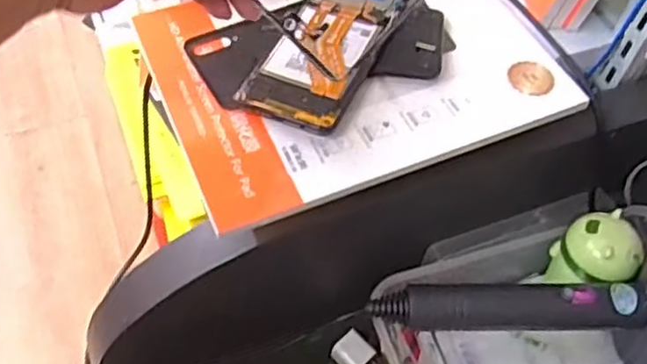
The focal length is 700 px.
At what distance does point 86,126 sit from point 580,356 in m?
1.402

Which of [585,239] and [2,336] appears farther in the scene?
[2,336]

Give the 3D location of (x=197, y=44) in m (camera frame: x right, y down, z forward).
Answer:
(-0.090, -0.098, 0.490)

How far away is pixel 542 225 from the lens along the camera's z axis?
22.09 inches

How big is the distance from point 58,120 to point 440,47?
1392mm

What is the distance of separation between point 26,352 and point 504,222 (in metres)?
1.142

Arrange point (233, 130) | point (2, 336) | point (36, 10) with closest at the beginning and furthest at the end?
point (36, 10) < point (233, 130) < point (2, 336)

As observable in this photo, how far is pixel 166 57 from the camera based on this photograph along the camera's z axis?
0.481 meters

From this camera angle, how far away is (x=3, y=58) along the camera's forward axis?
175.1 cm

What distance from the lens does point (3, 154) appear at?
5.279 feet

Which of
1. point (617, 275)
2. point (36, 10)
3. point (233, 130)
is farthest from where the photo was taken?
point (617, 275)

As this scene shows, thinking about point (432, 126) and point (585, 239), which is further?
point (585, 239)

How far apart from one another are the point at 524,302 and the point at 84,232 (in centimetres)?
122.6

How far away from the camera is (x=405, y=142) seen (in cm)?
45.6

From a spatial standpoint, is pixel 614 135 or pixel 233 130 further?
pixel 614 135

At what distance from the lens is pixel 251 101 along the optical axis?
1.471 feet

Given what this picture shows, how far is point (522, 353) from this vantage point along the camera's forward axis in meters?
0.538

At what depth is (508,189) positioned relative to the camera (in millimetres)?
534

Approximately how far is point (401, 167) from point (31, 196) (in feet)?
4.334

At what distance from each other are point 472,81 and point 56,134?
1.385 metres

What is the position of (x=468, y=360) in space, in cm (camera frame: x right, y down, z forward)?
(10.7, 13.1, 53.1)

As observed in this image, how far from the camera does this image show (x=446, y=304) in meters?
0.487

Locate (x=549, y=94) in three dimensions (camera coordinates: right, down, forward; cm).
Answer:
(15.6, -6.1, 48.4)
